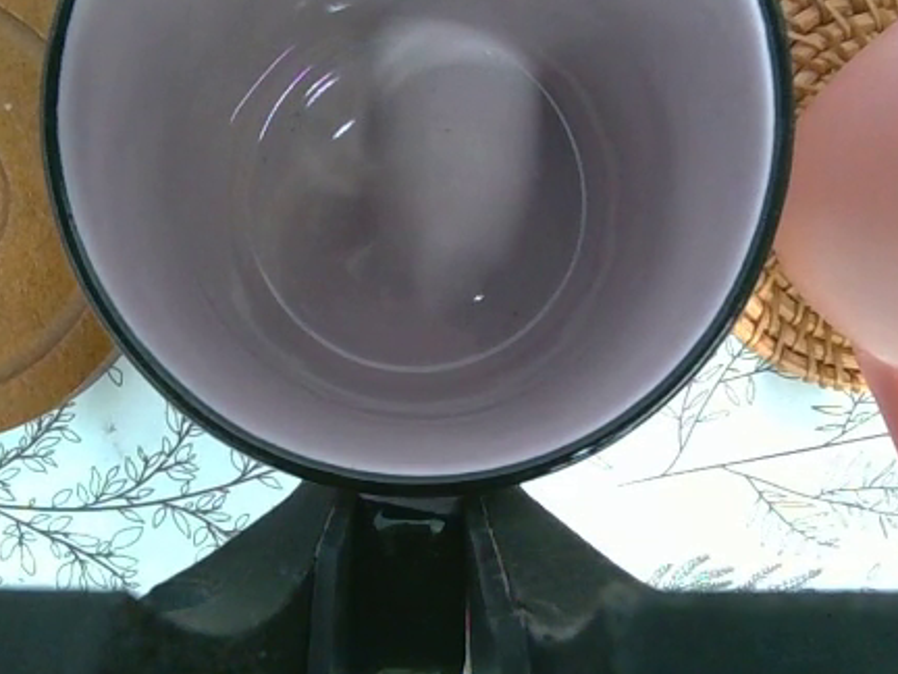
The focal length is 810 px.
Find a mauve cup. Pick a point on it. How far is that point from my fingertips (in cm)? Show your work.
Where the fingertips would meet: at (411, 443), depth ≈ 14.9 cm
Mauve cup: at (418, 134), depth ≈ 14.4 cm
Ahead = object depth - fingertip depth = 14.4 - 14.9 = -0.5 cm
Right of the fingertips ≈ 0.1 cm
Down from the fingertips ≈ -5.6 cm
Total distance = √(ahead² + right² + down²) = √((-0.5)² + 0.1² + (-5.6)²) = 5.6 cm
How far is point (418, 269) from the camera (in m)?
0.145
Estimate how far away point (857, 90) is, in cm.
13.7
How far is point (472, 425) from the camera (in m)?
0.115
